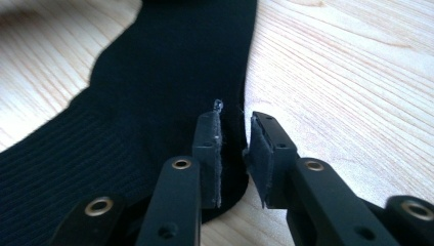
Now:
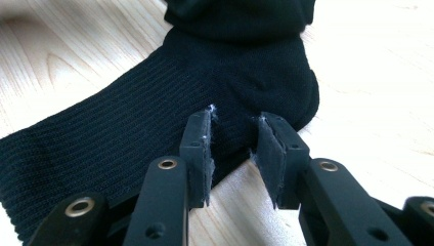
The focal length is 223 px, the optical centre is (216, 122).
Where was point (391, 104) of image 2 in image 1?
[289, 111]
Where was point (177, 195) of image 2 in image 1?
on the gripper
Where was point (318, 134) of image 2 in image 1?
hidden
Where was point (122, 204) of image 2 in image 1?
on the gripper
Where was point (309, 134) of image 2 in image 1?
hidden
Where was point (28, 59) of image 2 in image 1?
out of view
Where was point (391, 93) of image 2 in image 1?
[290, 100]
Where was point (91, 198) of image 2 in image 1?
on the gripper
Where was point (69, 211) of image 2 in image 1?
on the gripper
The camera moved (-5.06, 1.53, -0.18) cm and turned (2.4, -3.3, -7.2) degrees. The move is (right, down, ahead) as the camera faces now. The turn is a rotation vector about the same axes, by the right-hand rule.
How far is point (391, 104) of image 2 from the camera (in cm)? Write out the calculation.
In image 1: (289, 111)
Lens distortion: small
Without the rotation = (289, 111) rotated by (-2.4, 3.3, 7.2) degrees = (304, 130)
Disparity in x = 304 - 391 = -87 px
Pixels from centre = 304 - 216 = 88 px
Depth = (focal length · move right - pixels from centre · move ahead) / disparity = (223 · (-5.06) - 88 · (-0.18)) / (-87) = (-1128.38 - (-15.84)) / (-87) = -1112.54 / (-87) = 12.8 cm
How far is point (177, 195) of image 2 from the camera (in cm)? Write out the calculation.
In image 1: it moves with the camera, so can't triangulate
Estimated depth ≈ 5.6 cm
